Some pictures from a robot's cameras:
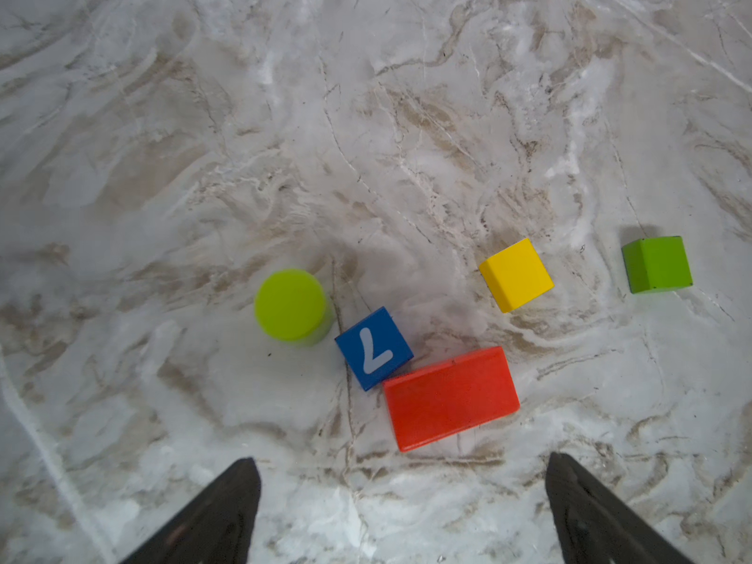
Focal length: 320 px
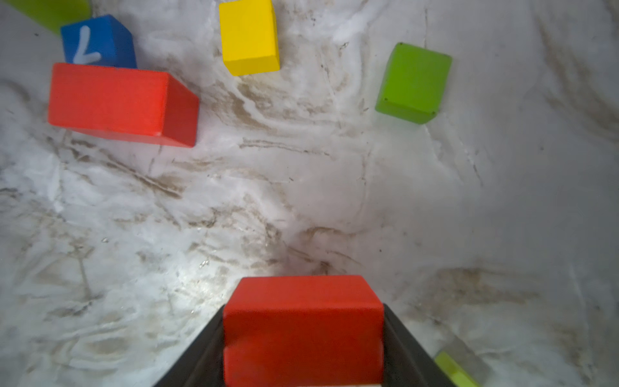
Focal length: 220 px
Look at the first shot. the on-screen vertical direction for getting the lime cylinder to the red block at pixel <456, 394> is down
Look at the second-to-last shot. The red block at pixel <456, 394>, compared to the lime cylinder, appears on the right side in the image.
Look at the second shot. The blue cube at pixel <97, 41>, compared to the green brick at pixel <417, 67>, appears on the left side in the image.
